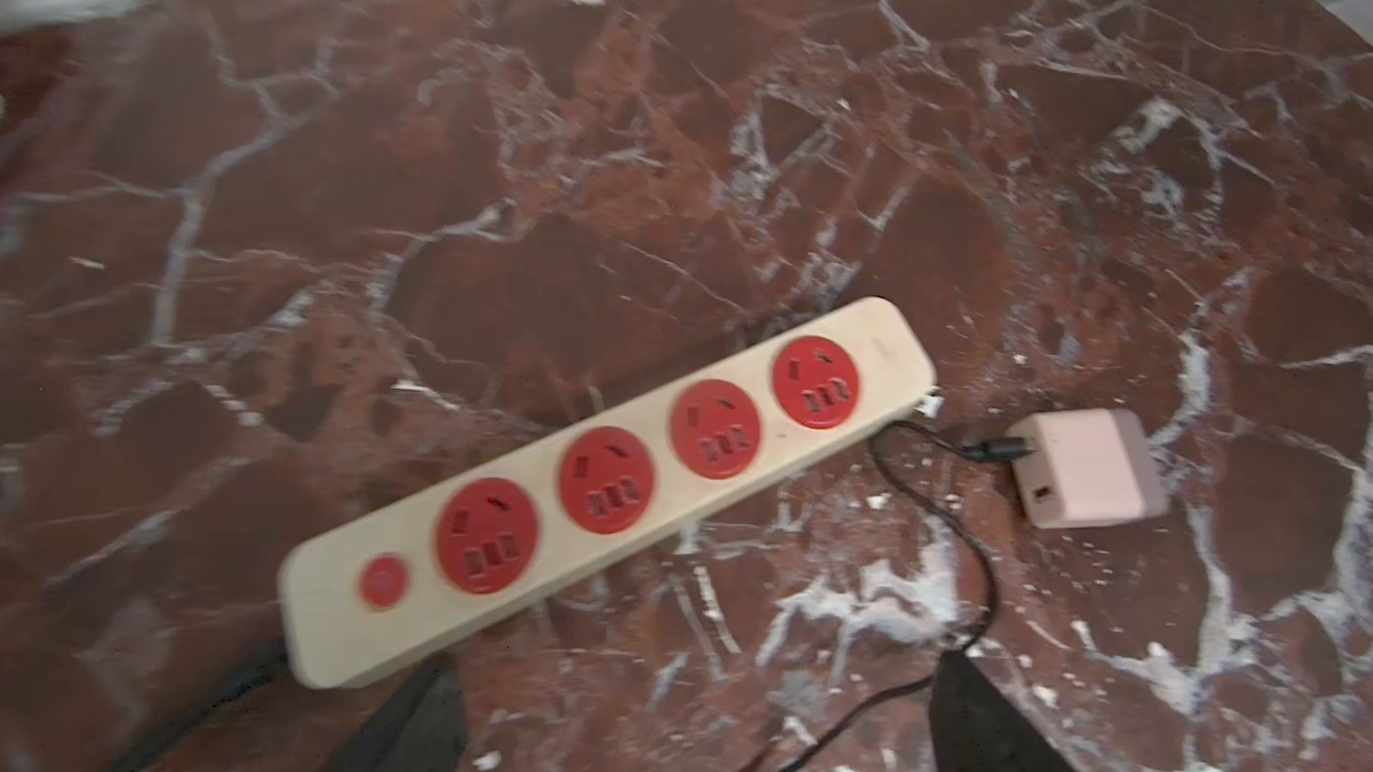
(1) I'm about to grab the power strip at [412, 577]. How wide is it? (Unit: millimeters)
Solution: The power strip at [412, 577] has a width of 49 mm.
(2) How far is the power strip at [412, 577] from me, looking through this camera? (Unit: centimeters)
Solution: The z-distance from the camera to the power strip at [412, 577] is 21.8 cm.
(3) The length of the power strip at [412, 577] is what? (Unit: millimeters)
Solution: The longest visible dimension of the power strip at [412, 577] is 250 mm.
